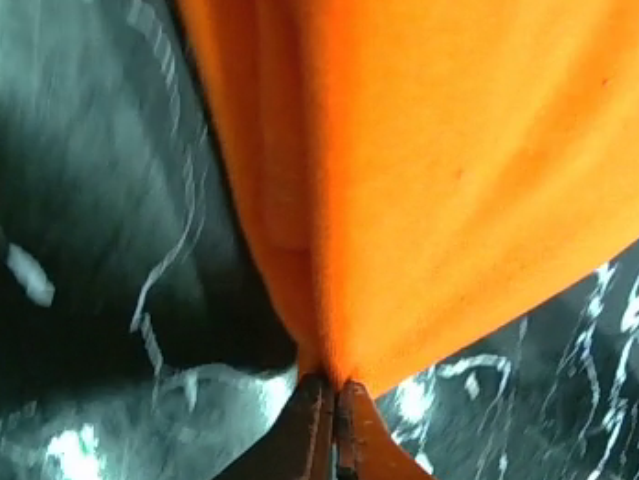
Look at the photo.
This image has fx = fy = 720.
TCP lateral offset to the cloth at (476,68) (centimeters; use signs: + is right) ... 2.8
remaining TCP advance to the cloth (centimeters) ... 4.6
